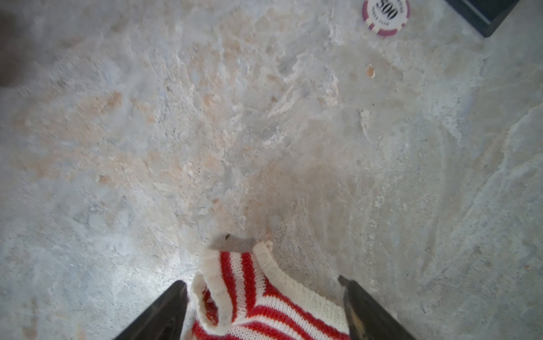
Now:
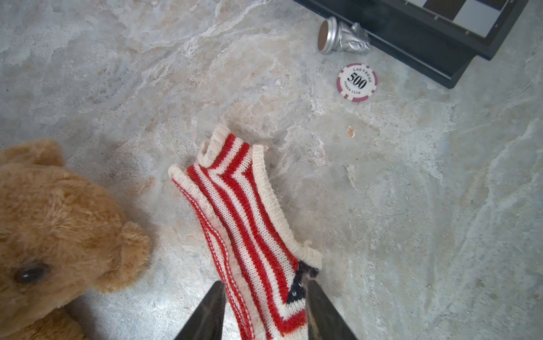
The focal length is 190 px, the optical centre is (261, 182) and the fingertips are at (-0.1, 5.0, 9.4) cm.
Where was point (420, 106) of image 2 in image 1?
[450, 52]
